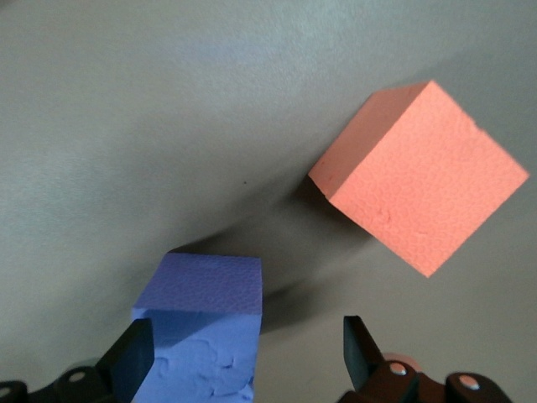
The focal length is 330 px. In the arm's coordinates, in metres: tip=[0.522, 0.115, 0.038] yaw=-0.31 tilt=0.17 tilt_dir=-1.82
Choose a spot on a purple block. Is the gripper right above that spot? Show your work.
Purple block: pixel (200, 300)
Where the gripper would land: (248, 321)
Error right in the picture: about -0.023 m
Error up in the picture: about 0.016 m
Picture right, in the arm's axes = (cos(yaw), sin(yaw)) = (cos(-0.31), sin(-0.31)) = (0.952, -0.305)
Picture up, in the arm's axes = (-sin(yaw), cos(yaw)) = (0.305, 0.952)
Move = error right * picture right + error up * picture up = -0.023 * (0.952, -0.305) + 0.016 * (0.305, 0.952) = (-0.017, 0.022) m
New position = tip + move = (0.522, 0.115) + (-0.017, 0.022) = (0.505, 0.137) m
Distance to move = sqrt((-0.017)^2 + 0.022^2) = 0.028 m
Lined up (within 0.02 m)? 0.028 >= 0.02, so no
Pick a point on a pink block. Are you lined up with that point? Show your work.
Pink block: pixel (411, 171)
Where the gripper would land: (248, 321)
Error right in the picture: about 0.067 m
Error up in the picture: about 0.078 m
Picture right, in the arm's axes = (cos(yaw), sin(yaw)) = (cos(-0.31), sin(-0.31)) = (0.952, -0.305)
Picture up, in the arm's axes = (-sin(yaw), cos(yaw)) = (0.305, 0.952)
Move = error right * picture right + error up * picture up = 0.067 * (0.952, -0.305) + 0.078 * (0.305, 0.952) = (0.088, 0.054) m
New position = tip + move = (0.522, 0.115) + (0.088, 0.054) = (0.610, 0.169) m
Distance to move = sqrt(0.088^2 + 0.054^2) = 0.103 m
Lined up (within 0.02 m)? 0.103 >= 0.02, so no
